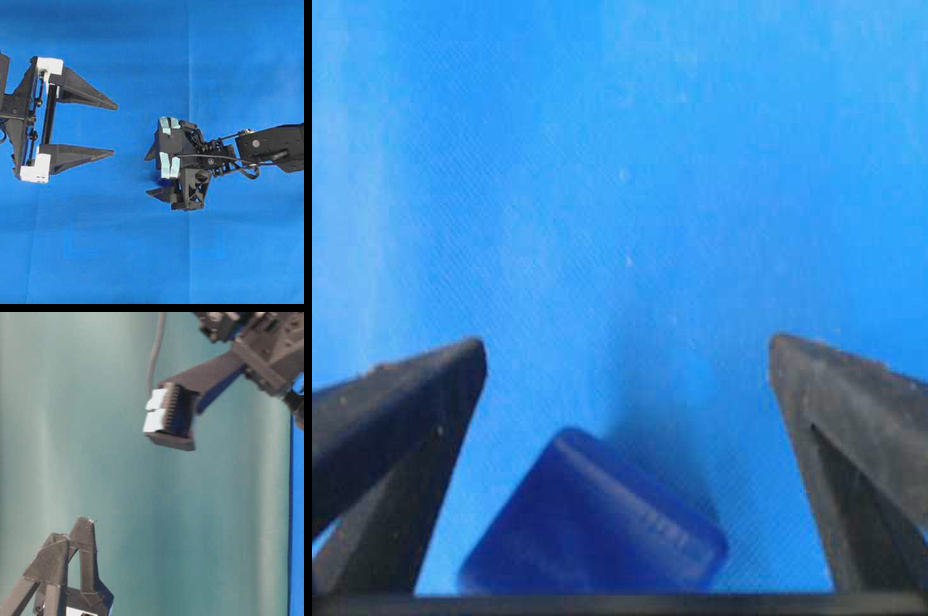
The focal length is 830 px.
- Give me the range from the camera to the blue block @ (591,540). Use centimetres. A rough figure will do.
- 16 cm
- At what distance from the camera does the spot at pixel (907,186) appear? Use centimetres. A rough figure will do.
- 21 cm
- From the camera, how far is the spot at pixel (599,421)? Use centimetres. A rough figure will do.
- 20 cm
- From the blue block @ (591,540), how far is the spot at pixel (473,480)? Use centimetres. A rough figure will do.
- 5 cm
- If you measured straight from the spot at pixel (907,186) to the spot at pixel (603,358) with a ruler, what would you get? Use centimetres. A rough figure will do.
- 9 cm
- How far is the spot at pixel (827,222) from me, looking through this camera? Use centimetres. A rough figure will do.
- 21 cm
- What distance is the spot at pixel (755,587) from the camera at? Use centimetres. A rough figure will do.
- 19 cm
